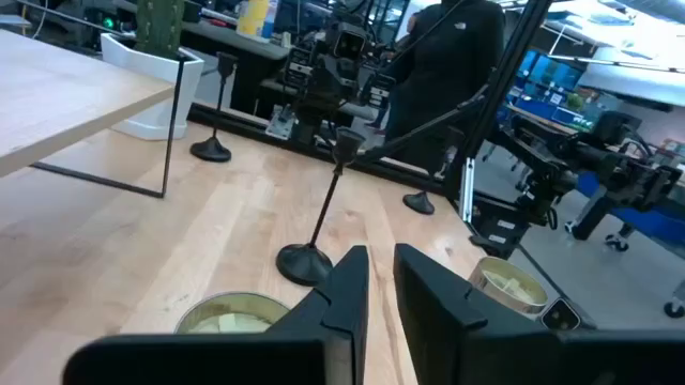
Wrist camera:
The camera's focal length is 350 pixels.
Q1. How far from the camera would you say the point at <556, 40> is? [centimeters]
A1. 379.7 centimeters

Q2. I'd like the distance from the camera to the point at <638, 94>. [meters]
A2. 3.606 meters

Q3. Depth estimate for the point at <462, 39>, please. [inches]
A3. 35.7 inches

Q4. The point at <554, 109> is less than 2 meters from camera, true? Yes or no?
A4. no

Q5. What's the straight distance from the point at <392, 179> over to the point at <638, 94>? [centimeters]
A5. 421.7 centimeters

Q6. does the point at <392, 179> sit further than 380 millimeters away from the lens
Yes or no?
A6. yes

